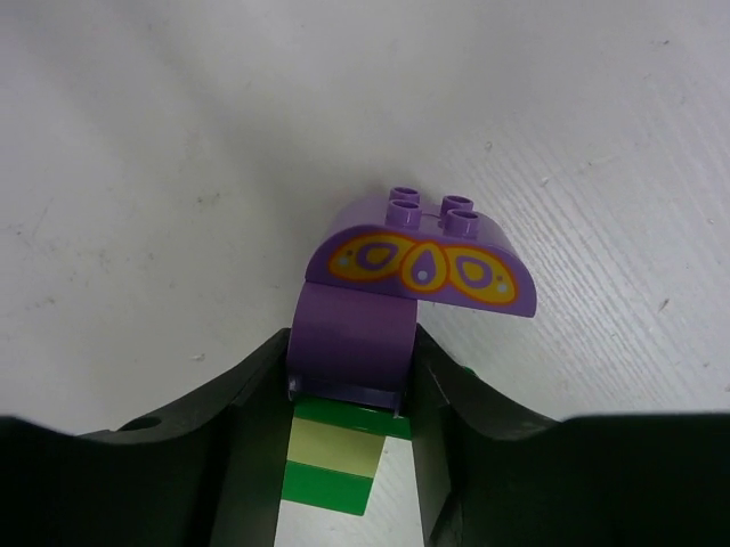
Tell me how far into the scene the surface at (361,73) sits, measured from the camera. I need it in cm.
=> 16.1 centimeters.
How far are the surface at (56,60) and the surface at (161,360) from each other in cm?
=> 12.1 centimeters.
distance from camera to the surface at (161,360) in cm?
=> 18.4 centimeters.
